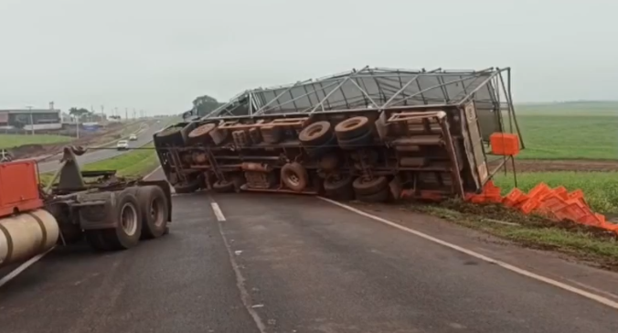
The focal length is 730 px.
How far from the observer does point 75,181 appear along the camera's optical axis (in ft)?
42.8

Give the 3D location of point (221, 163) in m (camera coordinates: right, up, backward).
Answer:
(-2.82, 0.10, -23.61)

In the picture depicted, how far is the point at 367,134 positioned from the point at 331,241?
6.94 metres

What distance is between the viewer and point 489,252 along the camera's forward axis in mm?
10918

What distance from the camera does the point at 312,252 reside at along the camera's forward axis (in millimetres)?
11025

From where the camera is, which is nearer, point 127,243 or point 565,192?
point 127,243

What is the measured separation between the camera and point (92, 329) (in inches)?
275

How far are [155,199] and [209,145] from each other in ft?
30.7

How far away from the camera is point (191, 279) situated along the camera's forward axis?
9233 mm

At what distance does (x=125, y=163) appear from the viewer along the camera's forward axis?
195 ft

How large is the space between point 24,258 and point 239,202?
1072 cm

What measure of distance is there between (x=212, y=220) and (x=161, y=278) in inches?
257

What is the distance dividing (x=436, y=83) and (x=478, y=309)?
13.9 meters

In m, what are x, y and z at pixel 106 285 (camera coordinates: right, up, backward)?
(-2.55, -1.50, -9.17)

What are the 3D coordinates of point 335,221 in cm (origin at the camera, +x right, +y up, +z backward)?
(53, -112, -1482)

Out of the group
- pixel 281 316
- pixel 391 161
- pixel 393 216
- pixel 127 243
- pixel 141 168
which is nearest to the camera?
pixel 281 316

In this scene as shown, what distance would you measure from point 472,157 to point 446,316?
10.7 m

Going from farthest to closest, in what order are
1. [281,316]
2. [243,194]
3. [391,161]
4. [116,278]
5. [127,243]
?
[243,194]
[391,161]
[127,243]
[116,278]
[281,316]

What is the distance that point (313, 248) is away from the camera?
37.3ft

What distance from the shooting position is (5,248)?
29.9 feet

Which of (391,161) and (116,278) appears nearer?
(116,278)

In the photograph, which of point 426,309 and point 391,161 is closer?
point 426,309

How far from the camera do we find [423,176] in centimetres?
1818
